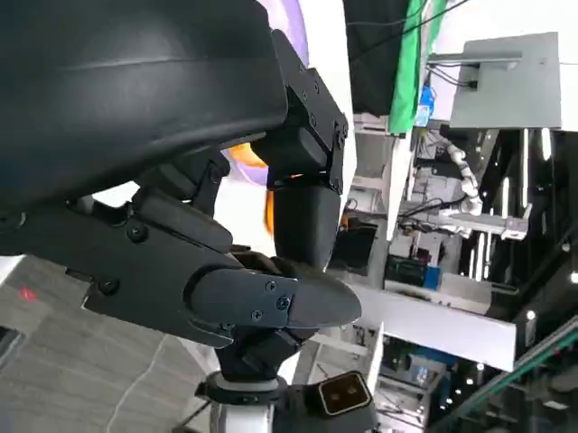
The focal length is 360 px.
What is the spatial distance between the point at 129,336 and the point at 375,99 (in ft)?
3.772

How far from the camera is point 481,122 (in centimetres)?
116.8

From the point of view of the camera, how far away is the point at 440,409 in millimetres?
3995

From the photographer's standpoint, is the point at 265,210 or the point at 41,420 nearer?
the point at 265,210

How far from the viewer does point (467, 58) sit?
1.297m

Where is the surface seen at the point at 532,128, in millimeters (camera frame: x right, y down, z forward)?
(749, -282, 1104)

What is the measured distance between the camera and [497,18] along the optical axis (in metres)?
1.534

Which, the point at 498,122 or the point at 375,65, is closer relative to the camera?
the point at 375,65

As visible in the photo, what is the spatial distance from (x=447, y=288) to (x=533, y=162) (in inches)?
68.65

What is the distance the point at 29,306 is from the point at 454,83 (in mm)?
1566

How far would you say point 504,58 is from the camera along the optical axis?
4.058 feet

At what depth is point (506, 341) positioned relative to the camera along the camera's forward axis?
7.660 ft

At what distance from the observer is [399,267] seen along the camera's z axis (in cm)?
383.3

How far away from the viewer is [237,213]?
37.6cm

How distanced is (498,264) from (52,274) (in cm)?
449.1

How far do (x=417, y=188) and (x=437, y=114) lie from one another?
4.282 feet

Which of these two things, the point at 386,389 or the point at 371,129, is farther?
the point at 386,389

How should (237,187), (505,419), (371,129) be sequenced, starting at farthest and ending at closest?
1. (505,419)
2. (371,129)
3. (237,187)

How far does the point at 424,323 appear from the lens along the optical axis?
250.8 centimetres

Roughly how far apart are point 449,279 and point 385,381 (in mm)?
1429

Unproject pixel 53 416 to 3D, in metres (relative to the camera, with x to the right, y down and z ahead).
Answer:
(-0.705, 0.587, 1.033)

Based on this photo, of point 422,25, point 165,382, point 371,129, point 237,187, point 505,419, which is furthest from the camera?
point 505,419

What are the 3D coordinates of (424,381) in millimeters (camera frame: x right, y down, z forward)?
(1491, 1880, 4044)
